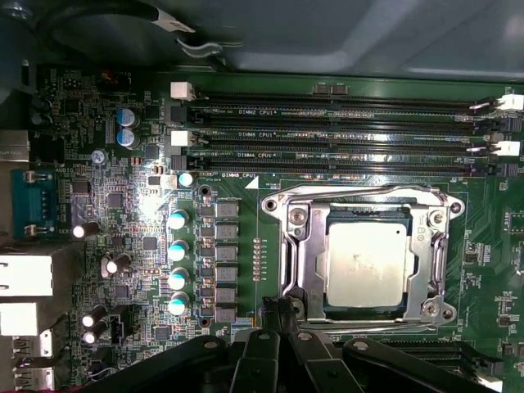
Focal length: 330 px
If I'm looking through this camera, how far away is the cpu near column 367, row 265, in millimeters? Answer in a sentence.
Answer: Relative to the camera, the cpu near column 367, row 265 sits at a depth of 160 millimeters.
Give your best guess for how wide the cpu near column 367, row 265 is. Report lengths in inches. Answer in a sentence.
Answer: The span of the cpu near column 367, row 265 from edge to edge is 1.6 inches.
